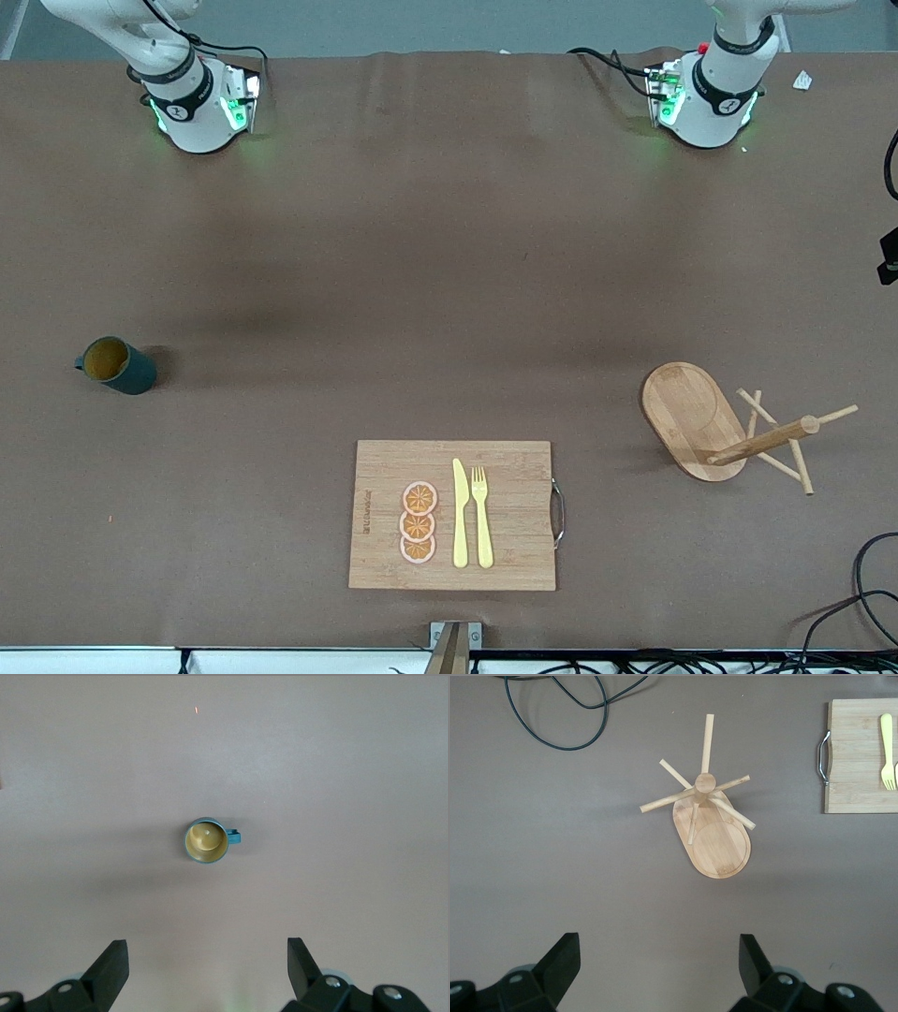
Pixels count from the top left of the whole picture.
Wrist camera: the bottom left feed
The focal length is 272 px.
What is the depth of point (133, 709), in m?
0.53
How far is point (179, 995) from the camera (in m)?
0.67
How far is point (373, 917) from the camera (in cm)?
65.0
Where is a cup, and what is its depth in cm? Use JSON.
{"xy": [208, 841], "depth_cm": 58.7}
